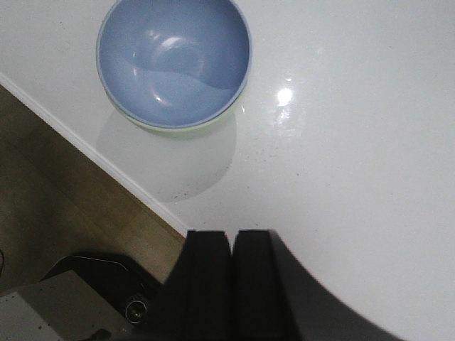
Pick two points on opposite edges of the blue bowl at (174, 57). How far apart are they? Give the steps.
Real size ≈ 13.2 cm
Edges: (97, 65), (249, 65)
Size in pixels = 249 - 97 = 152 px
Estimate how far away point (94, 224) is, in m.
1.032
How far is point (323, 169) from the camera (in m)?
0.345
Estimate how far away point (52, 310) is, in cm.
68.5
